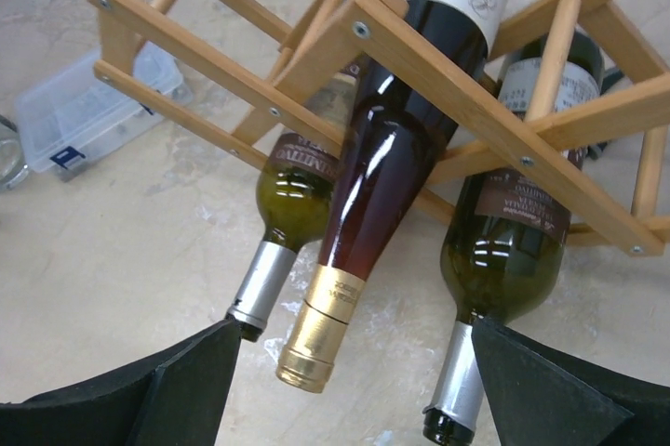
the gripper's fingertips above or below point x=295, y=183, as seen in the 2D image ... below
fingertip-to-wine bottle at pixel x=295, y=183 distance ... 6.4in
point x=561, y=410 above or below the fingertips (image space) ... below
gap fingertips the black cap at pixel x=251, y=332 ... 5.9in
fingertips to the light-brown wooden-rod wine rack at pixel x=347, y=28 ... 4.7in
